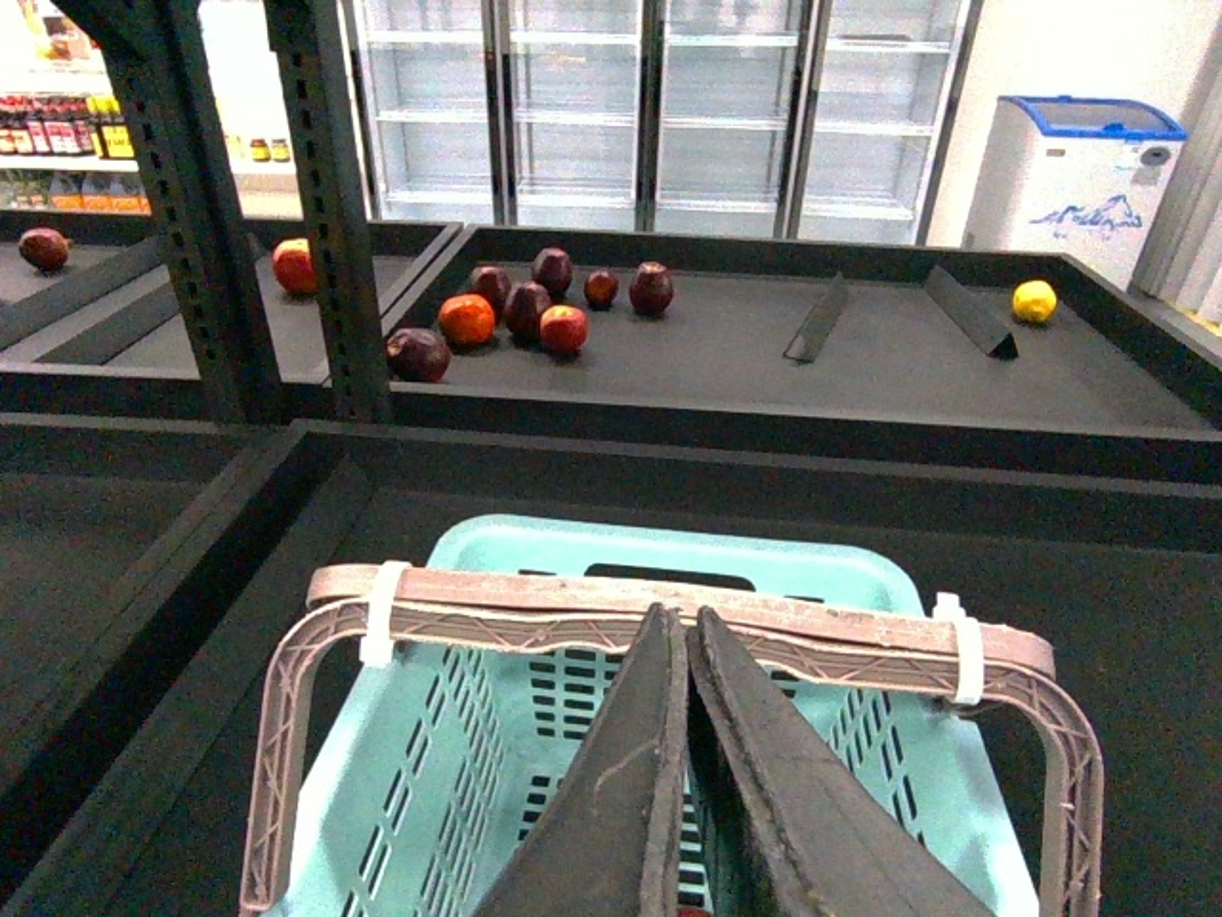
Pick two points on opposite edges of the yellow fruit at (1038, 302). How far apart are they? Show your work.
Actual size ≈ 7.0 cm
Edge pixels: (1012, 296), (1056, 307)
Size in the image = √((1056 - 1012)² + (307 - 296)²) = 45 px
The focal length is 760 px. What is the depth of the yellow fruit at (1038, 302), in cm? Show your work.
Depth = focal length × actual size / size in the image = 760 × 7.0 / 45 = 118.2 cm
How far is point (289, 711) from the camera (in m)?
0.26
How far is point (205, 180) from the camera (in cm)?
71.0
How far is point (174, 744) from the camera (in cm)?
52.9
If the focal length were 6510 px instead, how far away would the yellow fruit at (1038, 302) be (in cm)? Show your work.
Depth = focal length × actual size / size in the image = 6510 × 7.0 / 45 = 1012.7 cm
